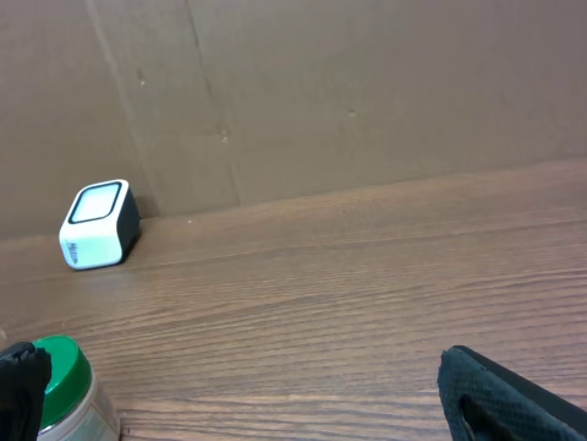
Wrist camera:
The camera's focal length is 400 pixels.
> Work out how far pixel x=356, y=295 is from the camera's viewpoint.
Close to 39.8 cm.
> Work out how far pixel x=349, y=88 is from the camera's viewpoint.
Close to 55.9 cm.
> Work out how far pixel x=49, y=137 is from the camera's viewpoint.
Close to 62.5 cm.
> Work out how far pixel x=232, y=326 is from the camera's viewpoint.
Close to 38.8 cm.
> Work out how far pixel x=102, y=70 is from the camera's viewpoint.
Close to 56.7 cm.
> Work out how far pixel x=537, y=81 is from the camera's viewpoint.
Close to 53.9 cm.
